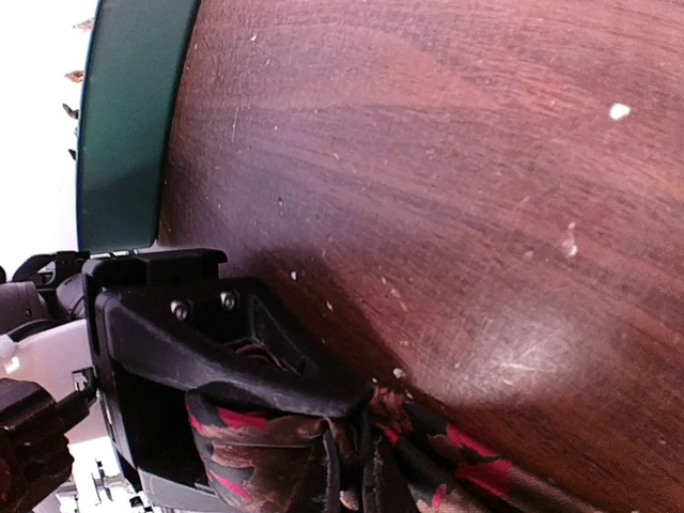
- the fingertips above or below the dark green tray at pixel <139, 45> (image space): Below.
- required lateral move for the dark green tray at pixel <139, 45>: Left.
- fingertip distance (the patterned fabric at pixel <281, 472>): 0.02 m.
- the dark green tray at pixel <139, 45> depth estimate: 0.22 m.
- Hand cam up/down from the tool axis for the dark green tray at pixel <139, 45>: Up.
